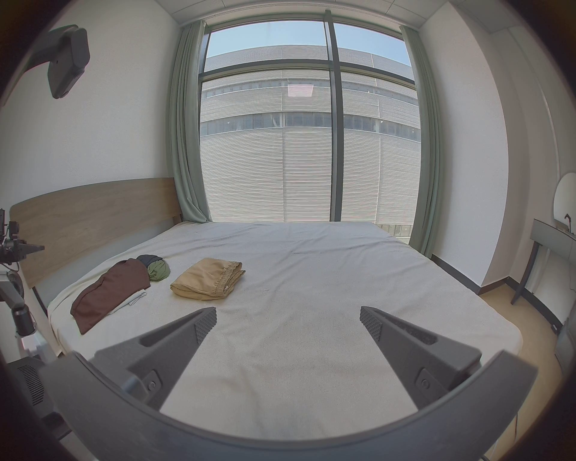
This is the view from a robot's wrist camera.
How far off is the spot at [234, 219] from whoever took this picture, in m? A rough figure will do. about 1.59 m
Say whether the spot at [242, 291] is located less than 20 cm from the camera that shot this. no
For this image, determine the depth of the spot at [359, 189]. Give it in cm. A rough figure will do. about 145 cm
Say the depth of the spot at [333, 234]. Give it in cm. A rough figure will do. about 110 cm
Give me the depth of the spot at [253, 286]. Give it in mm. about 551 mm
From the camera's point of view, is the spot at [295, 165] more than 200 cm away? no
